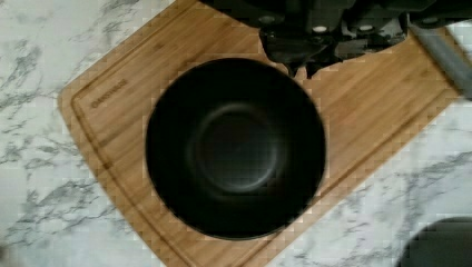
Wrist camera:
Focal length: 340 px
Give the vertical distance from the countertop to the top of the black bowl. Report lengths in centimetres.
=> About 8.1 centimetres.
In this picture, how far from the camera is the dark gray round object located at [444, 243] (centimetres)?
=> About 34.6 centimetres.
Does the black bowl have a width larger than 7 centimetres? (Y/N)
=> Y.
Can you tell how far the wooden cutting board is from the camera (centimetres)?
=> About 38.5 centimetres.
